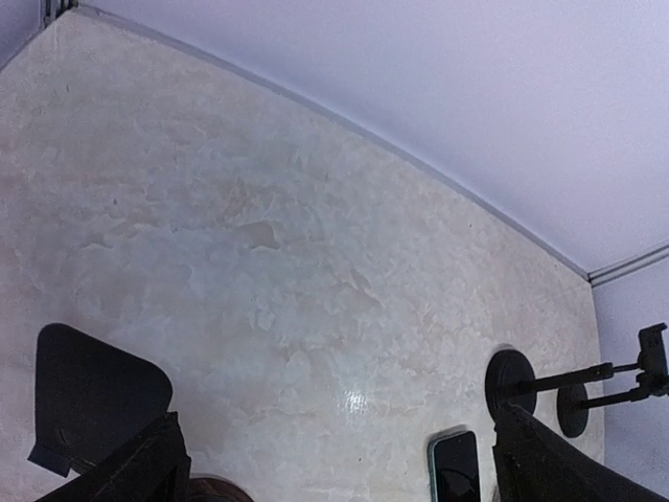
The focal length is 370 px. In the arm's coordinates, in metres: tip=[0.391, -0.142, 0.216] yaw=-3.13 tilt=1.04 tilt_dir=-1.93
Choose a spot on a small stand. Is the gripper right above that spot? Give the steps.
Small stand: pixel (512, 384)
Where the gripper would land: (200, 424)
Gap right in the image ~ 0.379 m
Gap up in the image ~ 0.039 m
Image right, in the arm's axes = (cos(yaw), sin(yaw)) = (cos(-3.13), sin(-3.13)) = (-1.000, -0.012)
Image up, in the arm's axes = (-sin(yaw), cos(yaw)) = (0.012, -1.000)
Move = gap right * image right + gap up * image up = 0.379 * (-1.000, -0.012) + 0.039 * (0.012, -1.000) = (-0.379, -0.044) m
Goal = tip + move = (0.391, -0.142) + (-0.379, -0.044) = (0.012, -0.186) m
Length of the move = sqrt((-0.379)**2 + (-0.044)**2) = 0.382 m
Lined up (within 0.02 m)? 0.382 >= 0.02, so no
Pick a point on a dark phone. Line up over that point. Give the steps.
Dark phone: pixel (454, 459)
Where the gripper would land: (200, 424)
Gap right in the image ~ 0.263 m
Gap up in the image ~ -0.043 m
Image right, in the arm's axes = (cos(yaw), sin(yaw)) = (cos(-3.13), sin(-3.13)) = (-1.000, -0.012)
Image up, in the arm's axes = (-sin(yaw), cos(yaw)) = (0.012, -1.000)
Move = gap right * image right + gap up * image up = 0.263 * (-1.000, -0.012) + (-0.043) * (0.012, -1.000) = (-0.264, 0.040) m
Goal = tip + move = (0.391, -0.142) + (-0.264, 0.040) = (0.127, -0.102) m
Length of the move = sqrt((-0.264)**2 + 0.040**2) = 0.267 m
Lined up before the move (within 0.02 m)? 0.267 >= 0.02, so no
